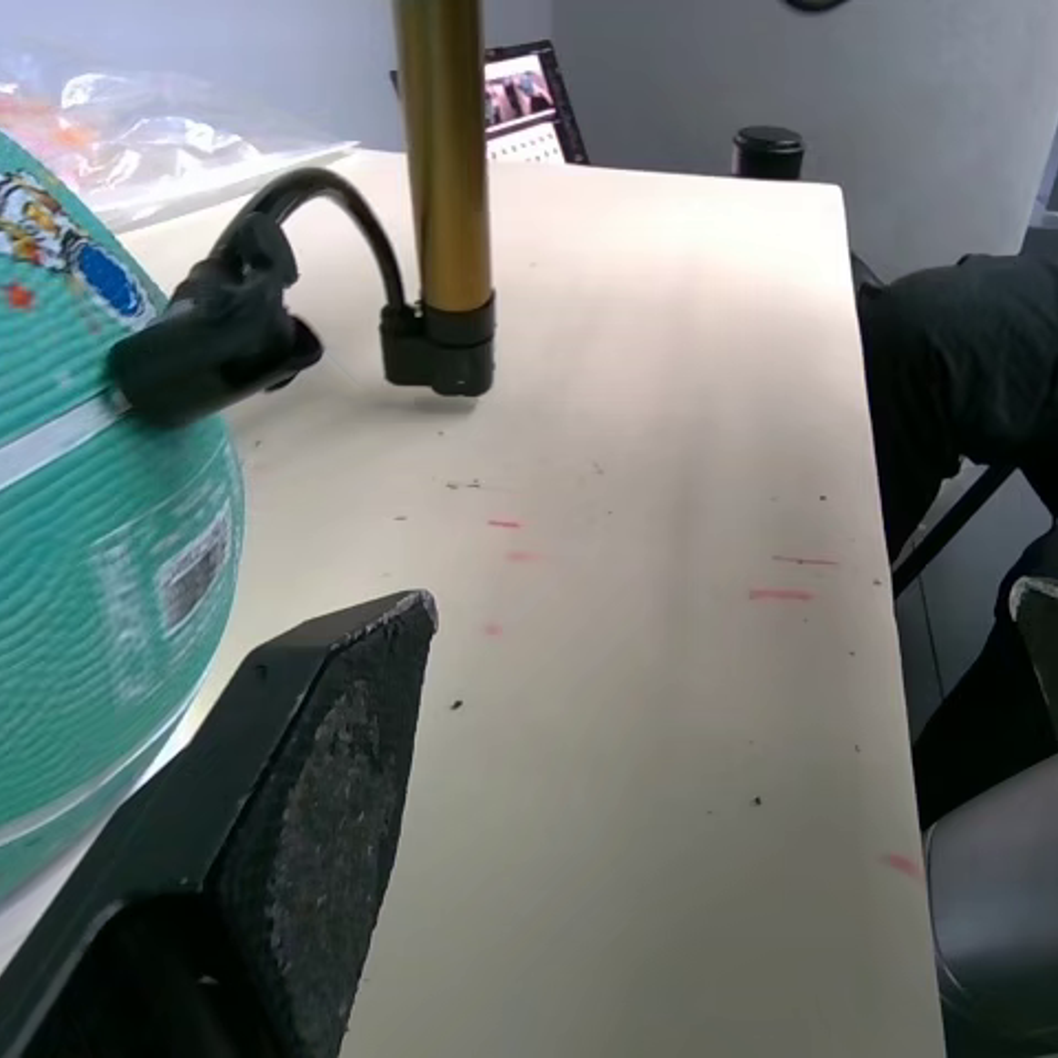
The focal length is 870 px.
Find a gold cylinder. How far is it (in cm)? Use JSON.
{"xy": [439, 31], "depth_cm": 26.9}
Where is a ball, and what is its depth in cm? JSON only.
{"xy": [87, 519], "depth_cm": 12.9}
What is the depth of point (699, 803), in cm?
21.2
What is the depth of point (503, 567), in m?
0.281
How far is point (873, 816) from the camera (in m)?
0.211
